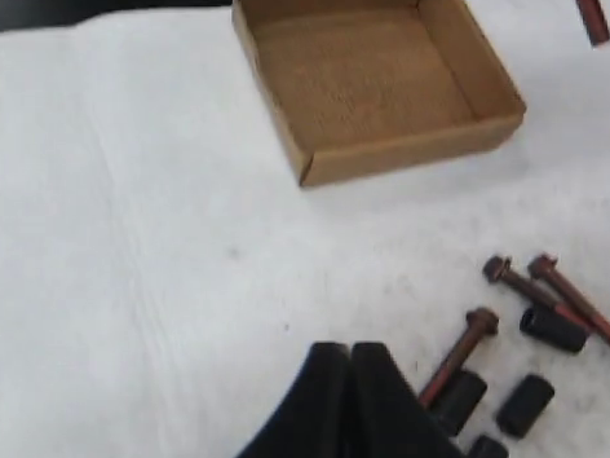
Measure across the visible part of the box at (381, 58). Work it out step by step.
Actual span ≈ 16.6 cm
Edges: (257, 86), (485, 36)
Span in pixels = sqrt((485 - 257)^2 + (86 - 36)^2) = 233 px
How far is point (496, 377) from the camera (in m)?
0.363
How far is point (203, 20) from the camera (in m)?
0.451
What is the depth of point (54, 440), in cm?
29.8
